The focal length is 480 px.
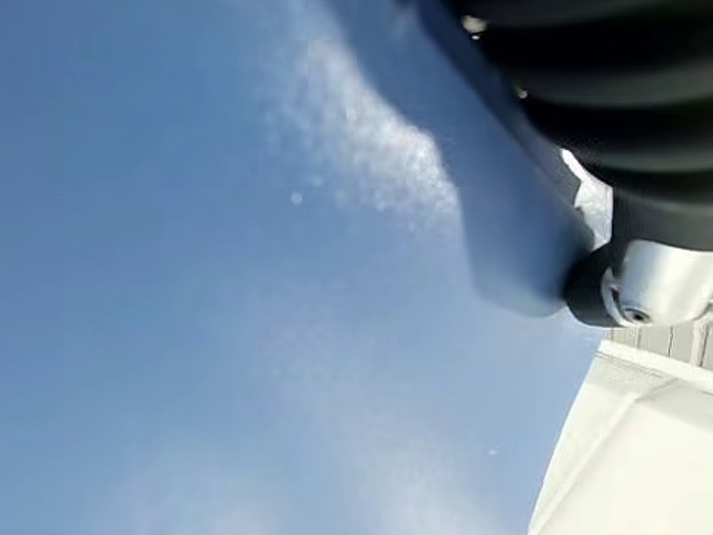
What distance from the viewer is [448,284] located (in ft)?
0.27

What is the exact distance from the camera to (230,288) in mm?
59

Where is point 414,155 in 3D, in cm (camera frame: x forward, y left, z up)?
(7.2, -0.9, 1.7)

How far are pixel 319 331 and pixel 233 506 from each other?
0.088ft

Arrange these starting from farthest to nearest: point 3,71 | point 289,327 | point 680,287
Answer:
point 680,287, point 289,327, point 3,71

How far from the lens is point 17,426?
0.161ft

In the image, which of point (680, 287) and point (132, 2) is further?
point (680, 287)

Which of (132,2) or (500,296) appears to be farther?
(500,296)

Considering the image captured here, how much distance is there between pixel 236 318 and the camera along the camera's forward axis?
6.1 cm

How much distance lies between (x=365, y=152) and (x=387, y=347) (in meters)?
0.03

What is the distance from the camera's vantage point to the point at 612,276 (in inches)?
3.58

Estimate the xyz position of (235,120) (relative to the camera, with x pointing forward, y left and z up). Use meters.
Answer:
(0.056, 0.014, 0.017)

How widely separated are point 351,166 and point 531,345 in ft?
0.20

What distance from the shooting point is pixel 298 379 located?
6.8cm

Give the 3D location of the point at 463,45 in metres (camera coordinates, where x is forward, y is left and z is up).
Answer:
(0.072, -0.016, 0.033)

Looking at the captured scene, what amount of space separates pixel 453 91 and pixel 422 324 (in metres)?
0.04

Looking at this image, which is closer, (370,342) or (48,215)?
(48,215)

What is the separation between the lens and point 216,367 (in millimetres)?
60

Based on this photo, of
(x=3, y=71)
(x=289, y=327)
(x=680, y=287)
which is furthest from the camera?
(x=680, y=287)

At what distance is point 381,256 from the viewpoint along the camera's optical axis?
0.07m

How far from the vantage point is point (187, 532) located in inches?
2.47

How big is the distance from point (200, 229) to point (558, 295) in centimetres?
7.9
